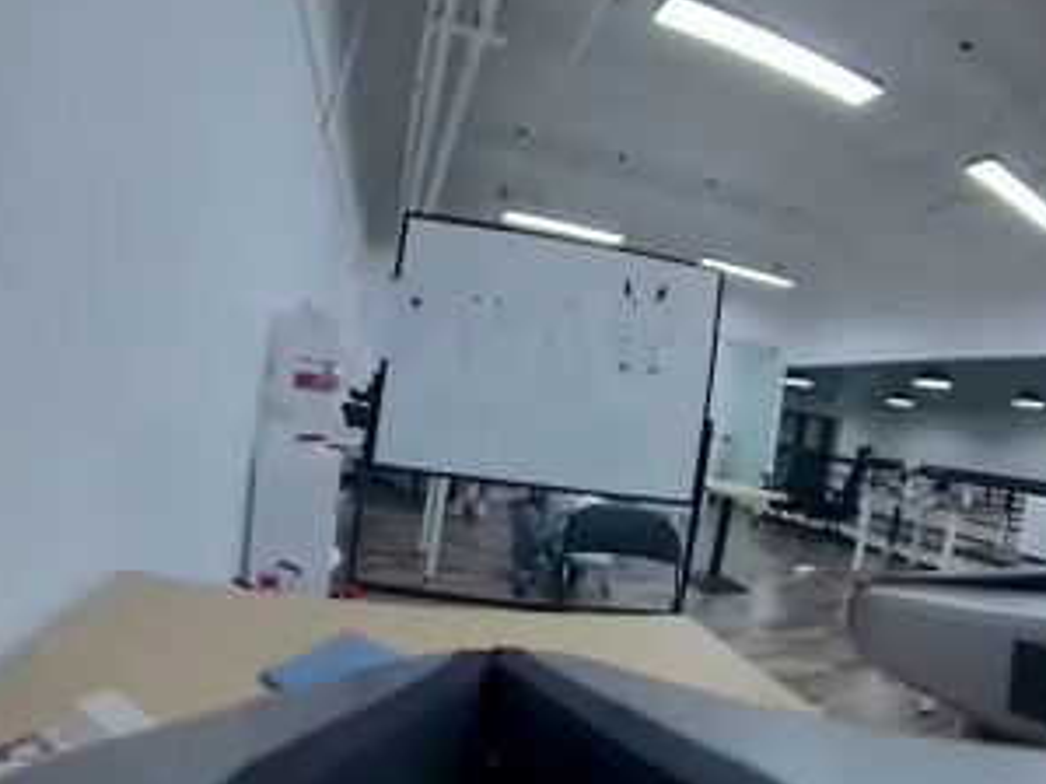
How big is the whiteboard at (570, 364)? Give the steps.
Actual size ~ 115.8 cm
Endpoints: (382, 336), (707, 385)
Size in pixels = sqrt((707 - 382)**2 + (385 - 336)**2) = 329 px
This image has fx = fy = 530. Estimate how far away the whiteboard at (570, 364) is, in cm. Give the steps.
Distance from the camera = focal length * actual size / size in pixels = 530 * 115.8 / 329 = 186.5 cm
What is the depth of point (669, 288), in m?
1.80
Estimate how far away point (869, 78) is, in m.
1.85
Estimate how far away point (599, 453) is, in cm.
179.3
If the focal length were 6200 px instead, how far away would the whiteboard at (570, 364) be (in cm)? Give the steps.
Distance from the camera = focal length * actual size / size in pixels = 6200 * 115.8 / 329 = 2182.2 cm
